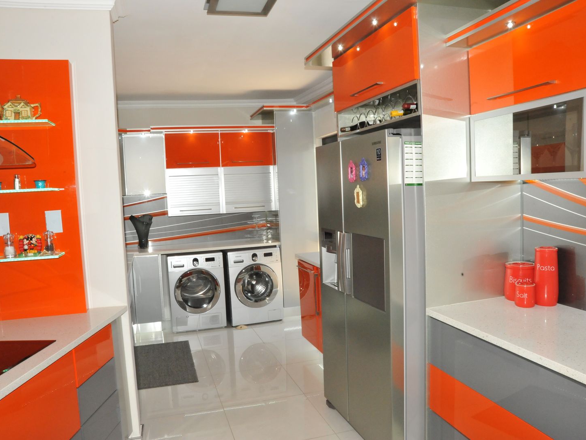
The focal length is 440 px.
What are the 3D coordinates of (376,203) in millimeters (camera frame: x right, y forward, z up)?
(430, 2299, 88)

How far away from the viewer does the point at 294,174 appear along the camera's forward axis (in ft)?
17.2

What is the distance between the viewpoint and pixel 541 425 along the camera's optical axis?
5.39 feet

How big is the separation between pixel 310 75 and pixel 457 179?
2.75 meters

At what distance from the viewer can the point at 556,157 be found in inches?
73.0

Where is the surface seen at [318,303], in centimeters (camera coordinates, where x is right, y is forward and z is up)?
(21, 369, -69)

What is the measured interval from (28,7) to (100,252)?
142 centimetres

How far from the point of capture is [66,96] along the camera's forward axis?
246 centimetres

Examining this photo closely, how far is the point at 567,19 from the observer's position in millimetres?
1717

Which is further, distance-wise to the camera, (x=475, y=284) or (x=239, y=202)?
(x=239, y=202)

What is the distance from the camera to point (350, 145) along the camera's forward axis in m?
2.54

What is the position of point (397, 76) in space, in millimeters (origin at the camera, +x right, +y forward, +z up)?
(526, 2237, 721)

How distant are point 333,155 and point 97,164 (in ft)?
4.64

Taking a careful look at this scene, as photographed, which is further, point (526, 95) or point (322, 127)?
point (322, 127)

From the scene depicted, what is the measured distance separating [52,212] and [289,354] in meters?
2.50

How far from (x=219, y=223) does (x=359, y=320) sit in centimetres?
348

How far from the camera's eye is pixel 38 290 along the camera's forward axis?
8.08 ft

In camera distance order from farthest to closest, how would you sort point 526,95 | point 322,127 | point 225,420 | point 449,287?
point 322,127, point 225,420, point 449,287, point 526,95

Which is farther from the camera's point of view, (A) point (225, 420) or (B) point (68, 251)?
(A) point (225, 420)

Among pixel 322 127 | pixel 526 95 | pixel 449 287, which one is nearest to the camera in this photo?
pixel 526 95

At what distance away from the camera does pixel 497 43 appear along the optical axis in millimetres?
2048

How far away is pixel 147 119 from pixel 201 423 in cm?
382

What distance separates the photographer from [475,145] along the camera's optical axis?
7.35ft
